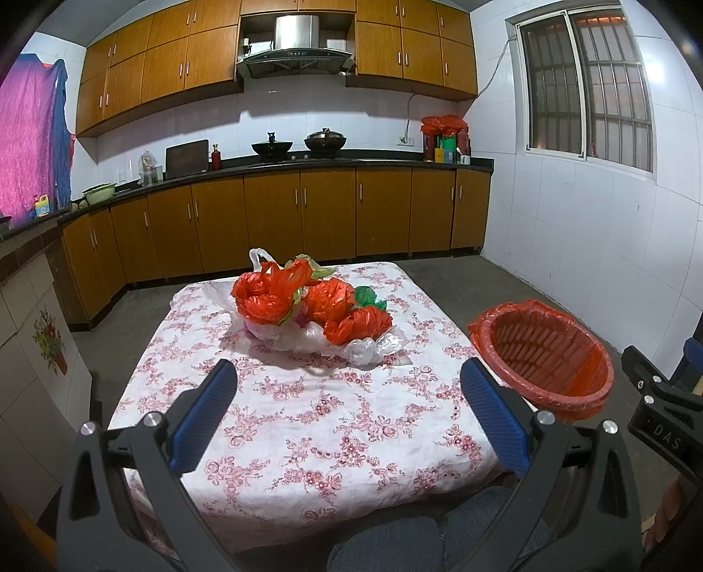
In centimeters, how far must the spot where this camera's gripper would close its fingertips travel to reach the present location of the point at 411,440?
18.9

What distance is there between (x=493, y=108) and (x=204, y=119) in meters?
2.428

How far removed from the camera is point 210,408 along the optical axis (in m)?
0.084

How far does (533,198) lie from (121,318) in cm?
295.6

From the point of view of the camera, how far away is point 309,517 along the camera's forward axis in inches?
7.33

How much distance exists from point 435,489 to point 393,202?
6.084ft

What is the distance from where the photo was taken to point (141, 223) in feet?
4.849

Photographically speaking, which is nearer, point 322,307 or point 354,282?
point 322,307

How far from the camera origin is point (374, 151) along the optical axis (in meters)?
2.173

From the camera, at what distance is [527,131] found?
1465 millimetres

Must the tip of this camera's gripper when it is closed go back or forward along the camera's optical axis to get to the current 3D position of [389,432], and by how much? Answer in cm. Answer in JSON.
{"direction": "forward", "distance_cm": 13.4}

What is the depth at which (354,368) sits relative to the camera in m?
0.364

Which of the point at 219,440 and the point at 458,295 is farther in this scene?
the point at 458,295

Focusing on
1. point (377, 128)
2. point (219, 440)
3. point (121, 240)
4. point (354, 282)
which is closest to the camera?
point (219, 440)

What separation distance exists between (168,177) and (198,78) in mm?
882

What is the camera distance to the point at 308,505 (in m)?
0.190

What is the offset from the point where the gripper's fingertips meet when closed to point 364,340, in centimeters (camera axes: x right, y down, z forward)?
(2.0, 3.9, 24.2)

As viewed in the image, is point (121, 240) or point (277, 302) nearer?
point (277, 302)

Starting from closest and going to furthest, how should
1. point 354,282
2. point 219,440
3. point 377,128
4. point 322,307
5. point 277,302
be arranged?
point 219,440
point 277,302
point 322,307
point 354,282
point 377,128

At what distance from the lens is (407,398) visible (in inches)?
12.11

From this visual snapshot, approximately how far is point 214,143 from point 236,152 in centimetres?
22.4

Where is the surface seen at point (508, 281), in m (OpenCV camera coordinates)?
(1.173, -0.047, 1.761)

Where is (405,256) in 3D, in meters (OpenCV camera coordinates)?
(0.444, -0.251, 2.127)

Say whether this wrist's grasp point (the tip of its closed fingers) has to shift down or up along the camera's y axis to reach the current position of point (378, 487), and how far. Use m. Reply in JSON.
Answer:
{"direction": "down", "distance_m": 0.155}

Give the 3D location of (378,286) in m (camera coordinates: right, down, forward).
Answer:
(0.063, -0.003, 0.591)

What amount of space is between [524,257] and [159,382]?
2144mm

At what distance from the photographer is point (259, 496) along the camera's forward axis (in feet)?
0.621
